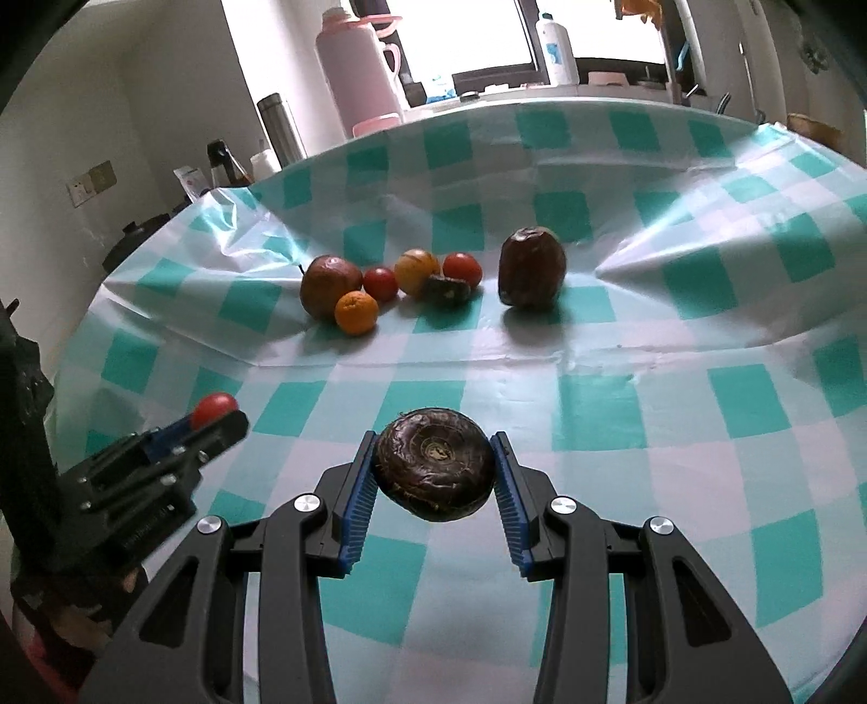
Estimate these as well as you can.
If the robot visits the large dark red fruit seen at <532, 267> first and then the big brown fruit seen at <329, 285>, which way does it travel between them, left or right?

Left

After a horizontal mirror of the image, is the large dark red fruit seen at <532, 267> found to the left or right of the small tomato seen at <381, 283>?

Left

